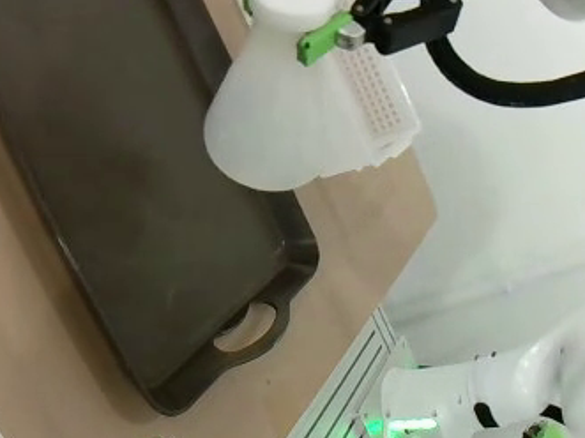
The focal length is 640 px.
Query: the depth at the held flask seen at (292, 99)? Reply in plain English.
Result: The estimated depth of the held flask seen at (292, 99) from the camera is 41.4cm.
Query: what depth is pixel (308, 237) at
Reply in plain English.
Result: Relative to the camera, pixel (308, 237) sits at a depth of 64.6cm.
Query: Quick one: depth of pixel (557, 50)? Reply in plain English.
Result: Pixel (557, 50) has a depth from the camera of 144.1cm.
